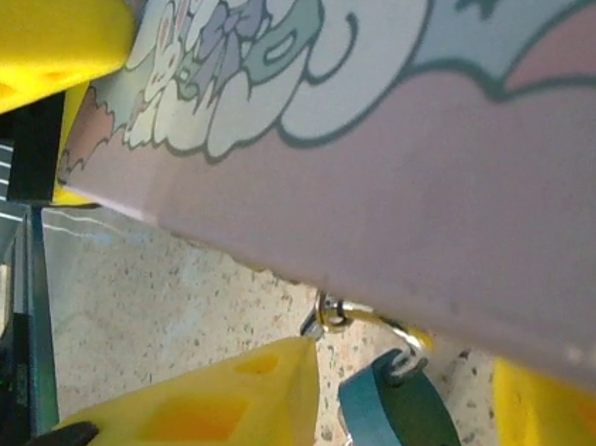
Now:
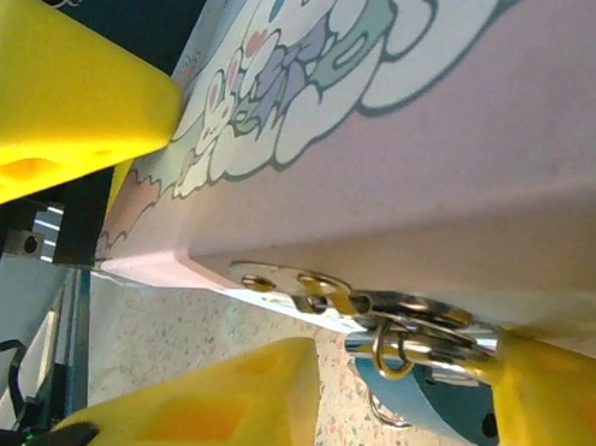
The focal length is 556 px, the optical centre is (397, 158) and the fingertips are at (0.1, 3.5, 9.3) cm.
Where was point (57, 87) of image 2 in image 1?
[0, 5]
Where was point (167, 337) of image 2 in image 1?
[131, 274]
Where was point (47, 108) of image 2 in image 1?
out of view
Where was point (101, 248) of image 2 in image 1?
[62, 168]
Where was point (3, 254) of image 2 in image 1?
out of view
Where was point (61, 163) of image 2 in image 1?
[13, 86]
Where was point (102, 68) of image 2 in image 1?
out of view
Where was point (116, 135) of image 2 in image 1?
[70, 55]
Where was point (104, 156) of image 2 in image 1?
[58, 79]
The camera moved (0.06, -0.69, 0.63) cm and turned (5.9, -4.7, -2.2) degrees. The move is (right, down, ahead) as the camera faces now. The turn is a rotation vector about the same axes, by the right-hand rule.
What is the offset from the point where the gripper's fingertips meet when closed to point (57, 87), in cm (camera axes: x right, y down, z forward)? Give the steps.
Same point in image 1: (0, 5)
Lens distortion: small
Without the rotation = (0, 5) rotated by (-5.9, 4.7, 2.2) degrees = (78, 58)
Disparity in y = 58 − 87 = -29 px
Pixels from centre = 58 − 158 = -100 px
Depth = (focal length × move down − pixels from centre × move ahead) / disparity = (556 × (-0.69) − (-100) × 0.63) / (-29) = (-383.64 − (-63)) / (-29) = -320.64 / (-29) = 11.1 cm
Right of the camera = (x − centre x) × depth / focal length = (57 − 397) × 11.1 / 556 = -6.8 cm
Down from the camera = (y − centre y) × depth / focal length = (87 − 158) × 11.1 / 556 = -1.4 cm
From the fingertips = (right, down, depth) − fingertips = (-6.8, -1.4, 11.1) − (0.1, 3.5, 9.3) = (-6.9, -4.9, 1.8) cm
Would the fingertips close on that exact spot? no
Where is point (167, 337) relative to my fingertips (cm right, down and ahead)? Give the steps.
Same point in image 1: (131, 274)
Lens distortion: small, but the shift is too small to rely on once the turn is undone
Estimated depth ≈ 28.9 cm
Right of the camera = (x − centre x) × depth / focal length = (167 − 397) × 28.9 / 556 = -12.0 cm
Down from the camera = (y − centre y) × depth / focal length = (337 − 158) × 28.9 / 556 = 9.3 cm
From the fingertips = (right, down, depth) − fingertips = (-12.0, 9.3, 28.9) − (0.1, 3.5, 9.3) = (-12.1, 5.8, 19.6) cm
Would the fingertips close on that exact spot? no
